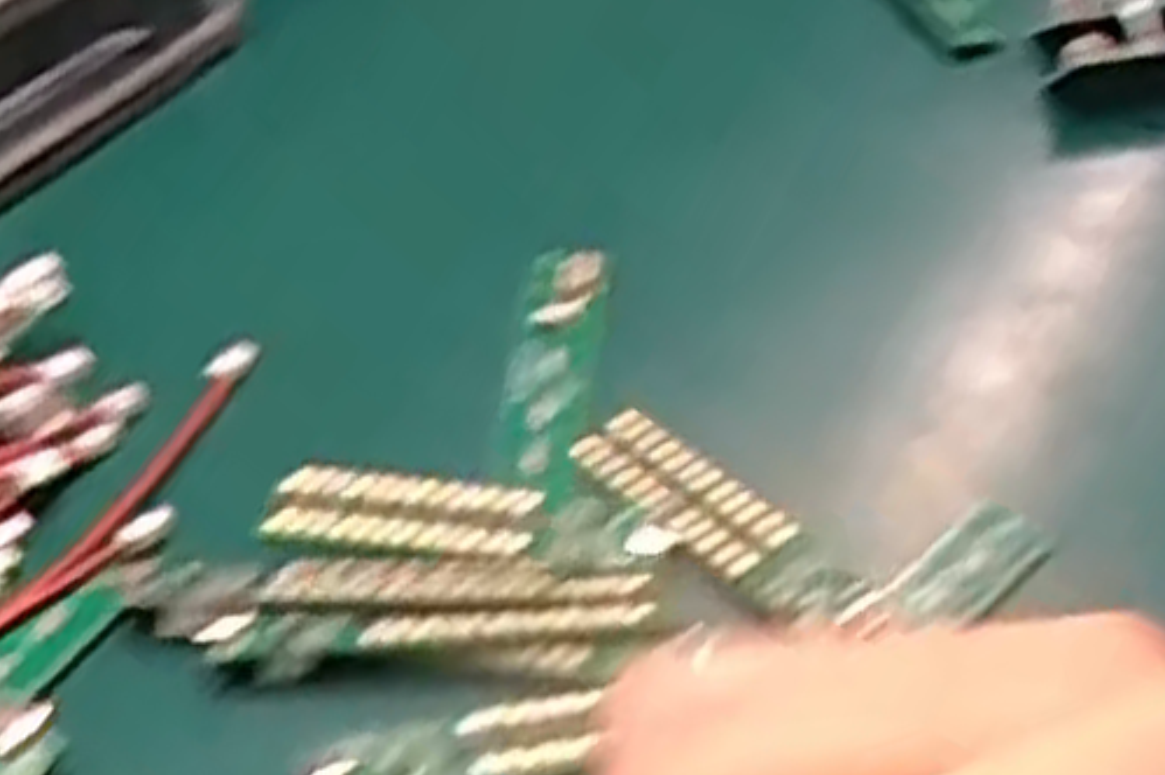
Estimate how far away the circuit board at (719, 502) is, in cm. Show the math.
Edge pixels: (596, 426), (838, 616)
Physical size ≈ 6.4 cm
Size in the image = √((838 − 596)² + (616 − 426)²) = 308 px
Focal length ≈ 1750 px
Depth = focal length × physical size / size in the image = 1750 × 6.4 / 308 = 36.4 cm
